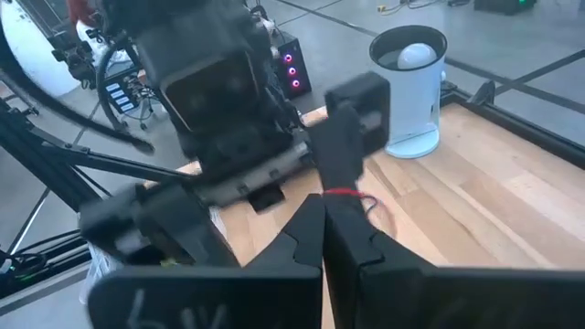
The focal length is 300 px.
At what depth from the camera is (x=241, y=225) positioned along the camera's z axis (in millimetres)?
529

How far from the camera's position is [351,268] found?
0.068m

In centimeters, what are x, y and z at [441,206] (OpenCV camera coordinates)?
(22.2, 6.4, 43.7)

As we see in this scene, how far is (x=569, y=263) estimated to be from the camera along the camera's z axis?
1.091ft

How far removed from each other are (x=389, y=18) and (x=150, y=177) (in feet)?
12.147

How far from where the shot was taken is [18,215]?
8.085 ft

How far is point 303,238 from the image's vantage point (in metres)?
0.071

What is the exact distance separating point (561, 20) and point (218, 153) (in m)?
3.256

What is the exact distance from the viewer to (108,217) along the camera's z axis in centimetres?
14.7

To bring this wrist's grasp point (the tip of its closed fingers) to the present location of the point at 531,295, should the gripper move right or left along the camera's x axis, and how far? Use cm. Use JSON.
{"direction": "right", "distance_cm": 1.8}

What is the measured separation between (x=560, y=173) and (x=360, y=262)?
0.514 m

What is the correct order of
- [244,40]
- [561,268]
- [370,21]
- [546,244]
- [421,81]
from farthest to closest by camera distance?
1. [370,21]
2. [421,81]
3. [546,244]
4. [561,268]
5. [244,40]

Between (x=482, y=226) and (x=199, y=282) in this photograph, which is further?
(x=482, y=226)

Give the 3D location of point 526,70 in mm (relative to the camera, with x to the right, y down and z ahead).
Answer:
(1587, -622, 1979)

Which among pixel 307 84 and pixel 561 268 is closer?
pixel 561 268

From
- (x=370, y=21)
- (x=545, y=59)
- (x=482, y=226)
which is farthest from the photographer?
(x=370, y=21)

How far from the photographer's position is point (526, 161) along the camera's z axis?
0.452 m

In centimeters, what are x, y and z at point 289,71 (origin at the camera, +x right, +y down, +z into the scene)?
(-1.3, -78.8, 255.9)

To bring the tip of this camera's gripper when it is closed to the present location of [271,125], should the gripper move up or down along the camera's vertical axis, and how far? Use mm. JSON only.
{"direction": "up", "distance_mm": 40}

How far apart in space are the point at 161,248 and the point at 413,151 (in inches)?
18.75

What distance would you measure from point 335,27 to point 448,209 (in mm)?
3683

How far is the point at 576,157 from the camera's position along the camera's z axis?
16.47 inches

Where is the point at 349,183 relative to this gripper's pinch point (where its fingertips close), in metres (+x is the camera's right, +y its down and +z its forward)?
(0.021, -0.008, 0.049)

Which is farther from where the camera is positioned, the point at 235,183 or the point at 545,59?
the point at 545,59

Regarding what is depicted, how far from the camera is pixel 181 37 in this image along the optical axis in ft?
0.453

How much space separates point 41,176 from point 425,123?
25.01 inches

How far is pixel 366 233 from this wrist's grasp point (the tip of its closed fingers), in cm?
3.5
